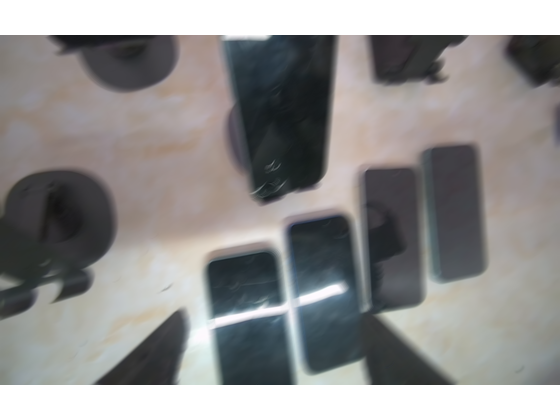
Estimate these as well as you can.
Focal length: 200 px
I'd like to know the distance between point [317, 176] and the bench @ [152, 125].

roughly 16.0 cm

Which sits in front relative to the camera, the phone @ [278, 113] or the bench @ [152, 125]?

It's the phone.

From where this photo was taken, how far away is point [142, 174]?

The camera is 18.0 cm from point [142, 174].

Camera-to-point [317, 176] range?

Estimated at 18.0 cm.

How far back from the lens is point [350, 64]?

I'd say 21.6 cm.

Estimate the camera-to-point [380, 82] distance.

It's roughly 22.1 cm from the lens.

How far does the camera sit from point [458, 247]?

I'd say 22.6 cm.

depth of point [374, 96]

Maybe 22.0 cm.

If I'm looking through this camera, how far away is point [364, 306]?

I'd estimate 21.6 cm.

